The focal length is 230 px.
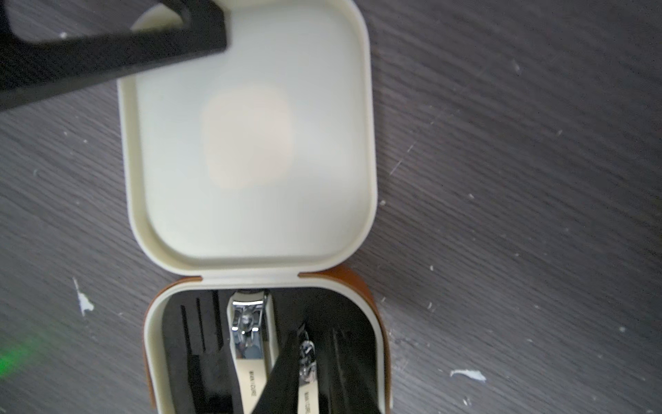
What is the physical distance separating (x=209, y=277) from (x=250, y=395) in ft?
0.164

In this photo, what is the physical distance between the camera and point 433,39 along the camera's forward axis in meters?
0.091

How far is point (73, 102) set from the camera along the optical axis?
0.351 feet

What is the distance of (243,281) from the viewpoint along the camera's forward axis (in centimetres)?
9.3

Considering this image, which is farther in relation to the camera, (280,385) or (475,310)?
(475,310)

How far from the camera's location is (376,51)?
93mm

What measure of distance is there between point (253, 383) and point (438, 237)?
9.7 cm

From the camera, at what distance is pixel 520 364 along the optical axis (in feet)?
0.347

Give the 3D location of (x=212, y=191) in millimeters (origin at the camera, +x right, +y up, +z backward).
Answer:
(-48, 7, -102)

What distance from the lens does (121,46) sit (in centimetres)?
7.1

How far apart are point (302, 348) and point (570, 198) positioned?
12.4 cm

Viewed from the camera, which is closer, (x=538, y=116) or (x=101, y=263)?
(x=538, y=116)

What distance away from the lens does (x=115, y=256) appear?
4.64 inches

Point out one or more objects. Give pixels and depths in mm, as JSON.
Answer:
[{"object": "rounded-square cream case", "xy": [154, 340], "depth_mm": 100}]

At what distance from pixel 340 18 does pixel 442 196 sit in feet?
0.260

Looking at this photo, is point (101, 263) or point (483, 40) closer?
point (483, 40)

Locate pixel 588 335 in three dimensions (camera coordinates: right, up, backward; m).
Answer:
(0.115, -0.052, -0.101)

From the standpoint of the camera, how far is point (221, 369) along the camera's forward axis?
10.6cm
